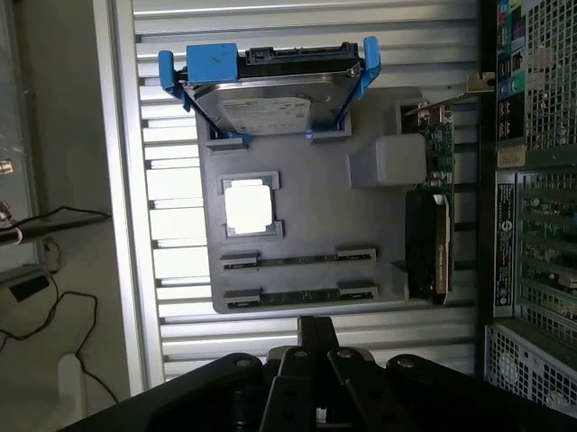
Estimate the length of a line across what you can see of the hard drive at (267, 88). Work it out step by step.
Real span ≈ 11.5 cm
Endpoints: (169, 93), (369, 84)
Span in the image = √((369 − 169)² + (93 − 84)²) = 200 px
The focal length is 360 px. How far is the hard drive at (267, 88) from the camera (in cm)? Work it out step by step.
Distance from the camera = focal length × real span ÷ span in the image = 360 × 11.5 ÷ 200 = 20.7 cm
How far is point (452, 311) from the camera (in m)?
0.36
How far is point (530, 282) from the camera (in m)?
0.32
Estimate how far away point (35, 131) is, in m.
1.14
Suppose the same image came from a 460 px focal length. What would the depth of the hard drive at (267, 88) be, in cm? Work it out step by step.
Distance from the camera = focal length × real span ÷ span in the image = 460 × 11.5 ÷ 200 = 26.4 cm
